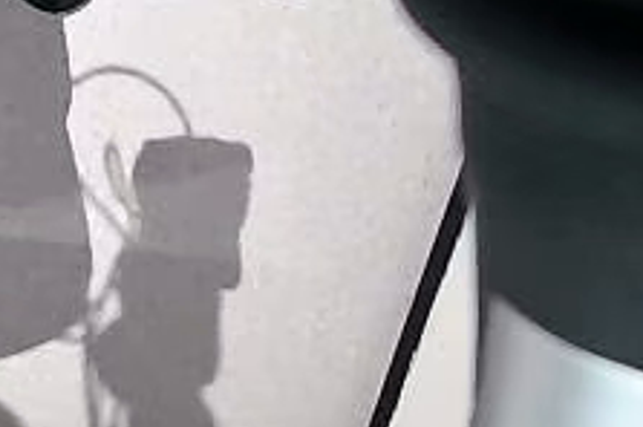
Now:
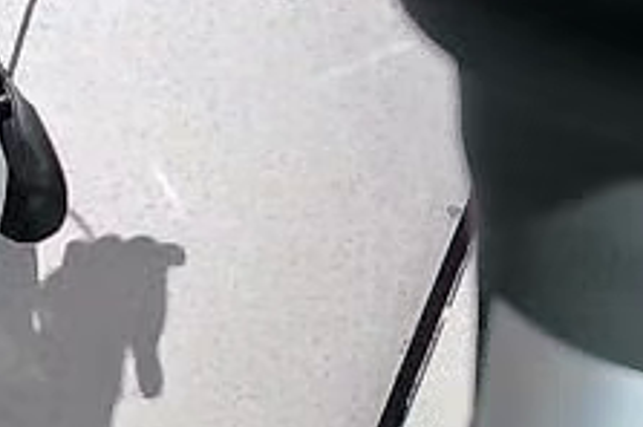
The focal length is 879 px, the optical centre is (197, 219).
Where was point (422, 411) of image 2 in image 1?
hidden
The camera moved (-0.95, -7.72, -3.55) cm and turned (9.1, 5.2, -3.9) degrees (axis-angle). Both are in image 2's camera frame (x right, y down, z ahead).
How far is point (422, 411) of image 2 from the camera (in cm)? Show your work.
Same point in image 1: hidden, so can't triangulate
Depth ~ 78.7 cm
